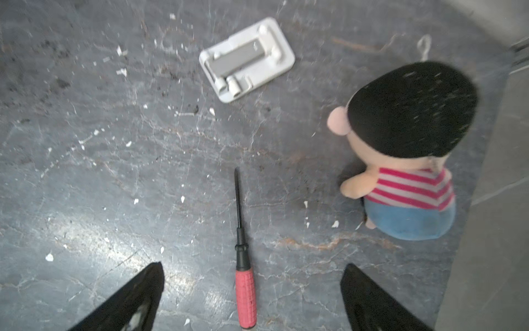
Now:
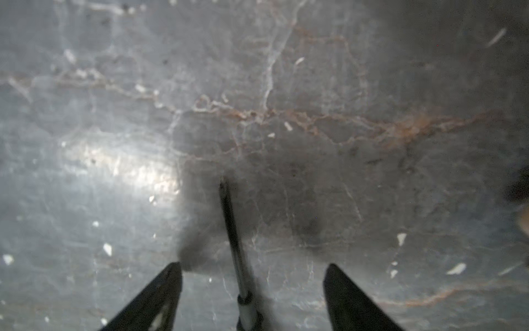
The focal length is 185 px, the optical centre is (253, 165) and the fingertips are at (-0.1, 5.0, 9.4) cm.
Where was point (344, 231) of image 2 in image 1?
[282, 197]
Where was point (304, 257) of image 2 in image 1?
[266, 211]
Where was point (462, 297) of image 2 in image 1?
[345, 244]
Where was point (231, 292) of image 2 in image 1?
[233, 231]
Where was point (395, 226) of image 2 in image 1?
[302, 196]
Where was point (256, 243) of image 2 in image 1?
[246, 201]
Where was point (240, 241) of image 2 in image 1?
[240, 199]
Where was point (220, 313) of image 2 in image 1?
[225, 247]
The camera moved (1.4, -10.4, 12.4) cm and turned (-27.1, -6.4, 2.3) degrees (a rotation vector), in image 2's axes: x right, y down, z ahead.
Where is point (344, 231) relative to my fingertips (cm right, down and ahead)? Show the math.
Match in image 1: (282, 197)
Lens distortion: small
Corrected for the turn = (282, 197) rotated by (27.1, 6.4, -2.3) degrees = (305, 105)
Disparity in y = 105 - 231 = -126 px
Pixels from centre = 105 - 165 = -60 px
Depth = (focal length * move down - pixels from centre * move ahead) / disparity = (185 * (-10.4) - (-60) * 12.4) / (-126) = (-1924 - (-744)) / (-126) = -1180 / (-126) = 9.4 cm
Right of the camera ≈ 4.6 cm
Down from the camera ≈ 3.1 cm
Offset = (right, down, depth) - fingertips = (4.6, 3.1, 9.4) - (-0.1, 5.0, 9.4) = (4.7, -1.9, 0.0) cm
Would the fingertips close on that exact spot? maybe
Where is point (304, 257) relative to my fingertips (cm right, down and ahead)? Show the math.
Match in image 1: (266, 211)
Lens distortion: small
Corrected for the turn = (266, 211) rotated by (27.1, 6.4, -2.3) degrees = (287, 121)
Disparity in y = 121 - 257 = -136 px
Pixels from centre = 121 - 165 = -44 px
Depth = (focal length * move down - pixels from centre * move ahead) / disparity = (185 * (-10.4) - (-44) * 12.4) / (-136) = (-1924 - (-545.6)) / (-136) = -1378.4 / (-136) = 10.1 cm
Right of the camera ≈ 2.8 cm
Down from the camera ≈ 4.7 cm
Offset = (right, down, depth) - fingertips = (2.8, 4.7, 10.1) - (-0.1, 5.0, 9.4) = (2.9, -0.3, 0.7) cm
Would the fingertips close on that exact spot? maybe
